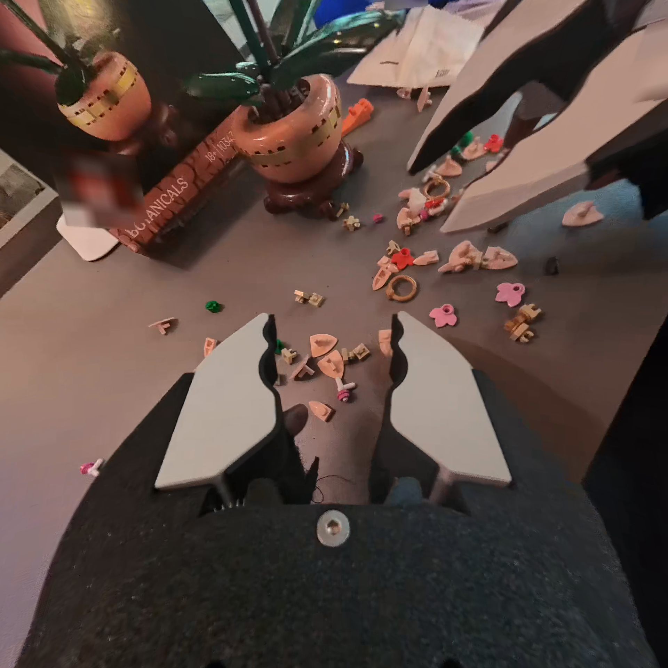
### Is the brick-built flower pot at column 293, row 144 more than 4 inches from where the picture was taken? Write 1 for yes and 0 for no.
1

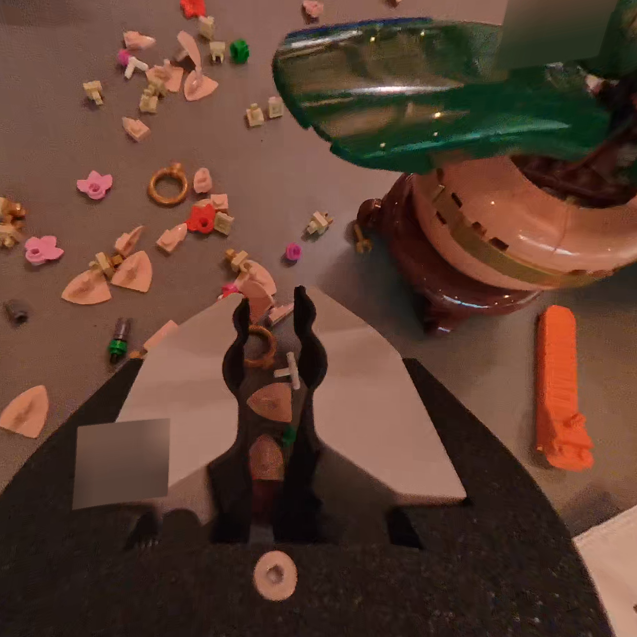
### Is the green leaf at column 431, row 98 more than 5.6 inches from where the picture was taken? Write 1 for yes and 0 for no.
0

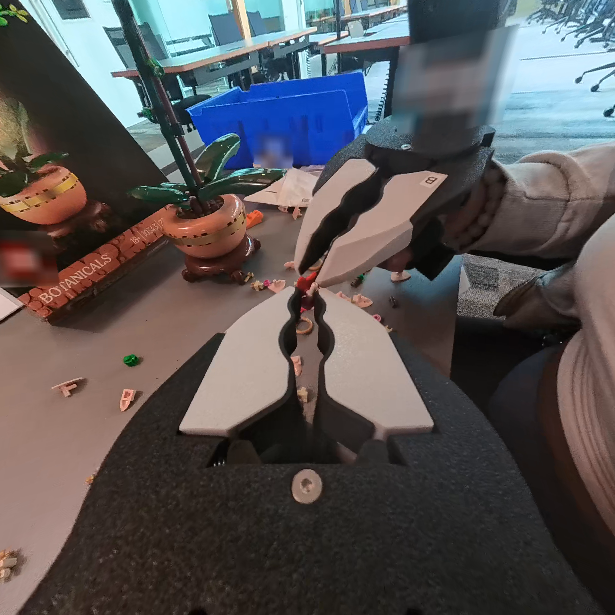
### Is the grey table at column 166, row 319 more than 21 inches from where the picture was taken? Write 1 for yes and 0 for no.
0

